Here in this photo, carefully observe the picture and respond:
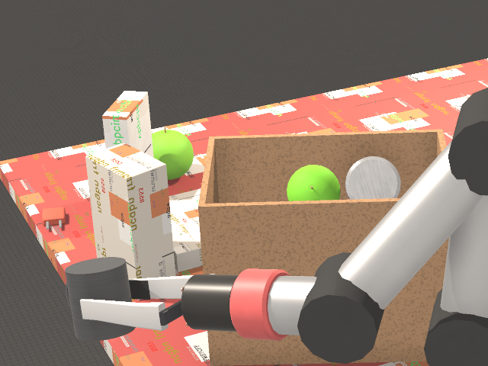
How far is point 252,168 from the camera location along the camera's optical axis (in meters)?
1.750

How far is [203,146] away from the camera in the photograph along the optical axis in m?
2.248

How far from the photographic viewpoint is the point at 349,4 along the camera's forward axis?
480.4cm

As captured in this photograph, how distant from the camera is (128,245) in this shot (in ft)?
5.840

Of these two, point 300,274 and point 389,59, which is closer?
point 300,274

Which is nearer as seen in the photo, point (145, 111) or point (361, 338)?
point (361, 338)

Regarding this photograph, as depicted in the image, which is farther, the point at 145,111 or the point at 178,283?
the point at 145,111

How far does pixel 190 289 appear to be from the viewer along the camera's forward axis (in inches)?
54.38

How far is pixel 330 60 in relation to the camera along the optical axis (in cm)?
431.5

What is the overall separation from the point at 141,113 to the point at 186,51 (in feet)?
8.124

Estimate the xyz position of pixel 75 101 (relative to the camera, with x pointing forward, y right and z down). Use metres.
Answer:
(4.114, -0.516, -0.248)

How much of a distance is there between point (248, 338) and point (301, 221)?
241 millimetres

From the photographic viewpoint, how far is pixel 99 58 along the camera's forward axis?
4.446 meters

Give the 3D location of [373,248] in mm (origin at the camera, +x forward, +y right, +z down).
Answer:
(1284, 123, 63)

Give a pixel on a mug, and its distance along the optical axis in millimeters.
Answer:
(97, 286), 1434 millimeters

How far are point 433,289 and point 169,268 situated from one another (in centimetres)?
39.7

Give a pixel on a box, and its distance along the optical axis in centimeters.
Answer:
[131,210], 175.0 centimeters

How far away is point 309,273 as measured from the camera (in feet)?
5.230

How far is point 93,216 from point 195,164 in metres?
0.383
